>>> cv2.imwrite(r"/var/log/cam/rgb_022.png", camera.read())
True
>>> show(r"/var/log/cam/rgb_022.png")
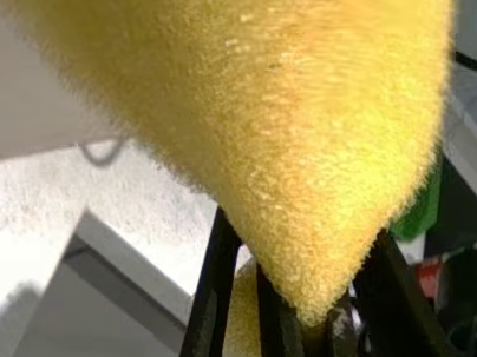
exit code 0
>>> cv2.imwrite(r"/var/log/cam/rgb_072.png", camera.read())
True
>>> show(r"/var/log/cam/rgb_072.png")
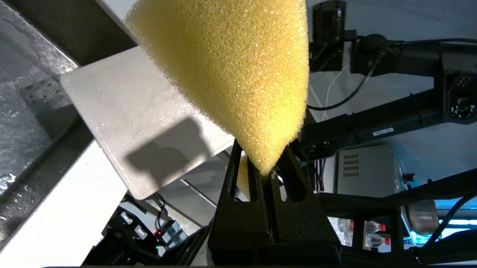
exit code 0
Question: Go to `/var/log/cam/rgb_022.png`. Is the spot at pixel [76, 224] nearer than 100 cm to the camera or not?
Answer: yes

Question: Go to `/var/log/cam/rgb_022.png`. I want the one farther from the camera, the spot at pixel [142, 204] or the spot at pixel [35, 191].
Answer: The farther one is the spot at pixel [142, 204].

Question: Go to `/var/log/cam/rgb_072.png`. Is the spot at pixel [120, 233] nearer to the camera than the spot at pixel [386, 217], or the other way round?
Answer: The nearer one is the spot at pixel [386, 217].

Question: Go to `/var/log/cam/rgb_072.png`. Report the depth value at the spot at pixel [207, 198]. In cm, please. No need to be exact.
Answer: Roughly 112 cm from the viewpoint.

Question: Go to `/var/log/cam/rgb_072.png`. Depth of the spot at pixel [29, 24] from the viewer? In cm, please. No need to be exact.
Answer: Its depth is about 54 cm.

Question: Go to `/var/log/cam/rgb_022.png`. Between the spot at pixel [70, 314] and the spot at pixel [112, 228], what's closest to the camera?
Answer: That would be the spot at pixel [112, 228].

